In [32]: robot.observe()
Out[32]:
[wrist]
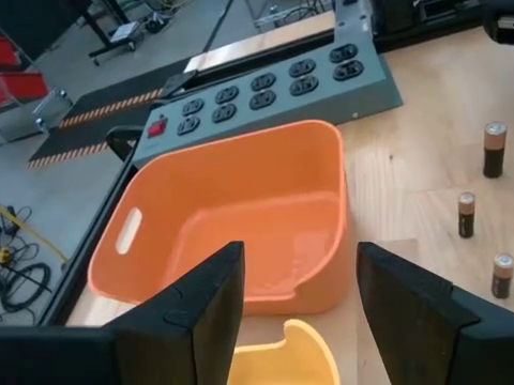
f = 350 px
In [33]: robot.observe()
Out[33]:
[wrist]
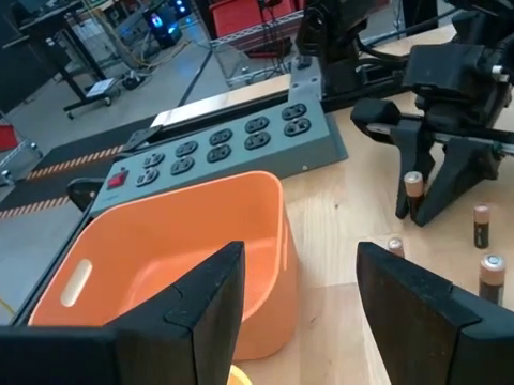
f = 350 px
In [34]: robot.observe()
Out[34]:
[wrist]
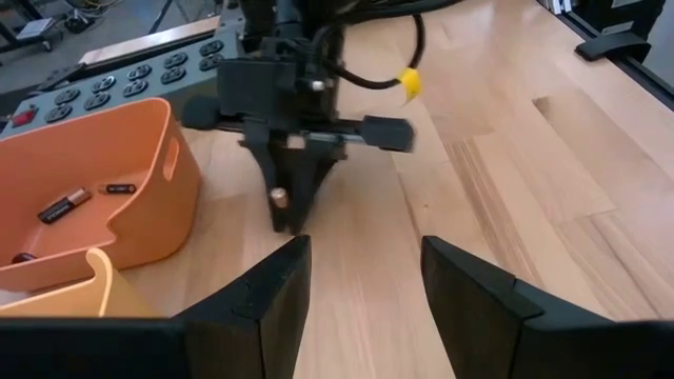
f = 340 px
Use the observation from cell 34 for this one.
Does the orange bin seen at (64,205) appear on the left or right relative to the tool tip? left
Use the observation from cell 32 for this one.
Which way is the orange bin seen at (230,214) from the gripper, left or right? left
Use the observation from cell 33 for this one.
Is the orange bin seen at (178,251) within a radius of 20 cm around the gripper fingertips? no
